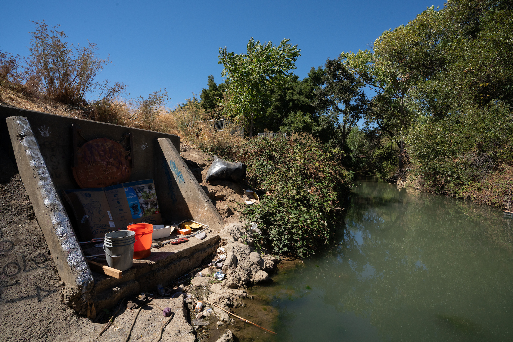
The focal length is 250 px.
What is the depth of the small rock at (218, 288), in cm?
354.3
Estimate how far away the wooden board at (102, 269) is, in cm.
276.0
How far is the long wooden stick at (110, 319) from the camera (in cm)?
245.1
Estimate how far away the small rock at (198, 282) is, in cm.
369.9
